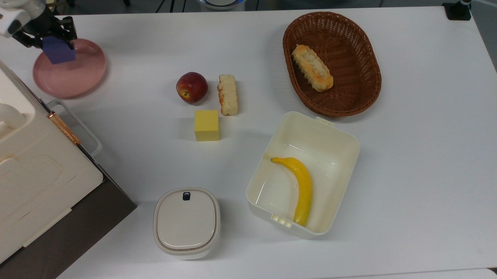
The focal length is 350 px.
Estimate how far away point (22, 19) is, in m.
0.718
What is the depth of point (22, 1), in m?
0.689
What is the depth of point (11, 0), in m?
0.677
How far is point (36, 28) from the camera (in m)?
0.772
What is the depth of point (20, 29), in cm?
80.9
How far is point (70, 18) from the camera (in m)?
0.835
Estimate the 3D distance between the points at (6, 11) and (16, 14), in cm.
1.9
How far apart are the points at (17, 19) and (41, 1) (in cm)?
6.1
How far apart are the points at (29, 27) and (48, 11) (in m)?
0.054
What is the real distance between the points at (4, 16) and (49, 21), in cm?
9.9
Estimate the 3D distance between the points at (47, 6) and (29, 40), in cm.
13.2
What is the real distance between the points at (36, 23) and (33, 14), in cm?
3.4
